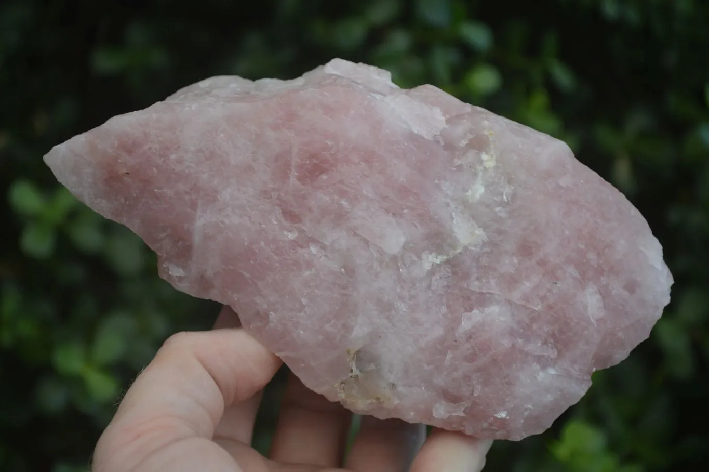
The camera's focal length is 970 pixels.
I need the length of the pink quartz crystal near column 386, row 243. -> 6.5 inches
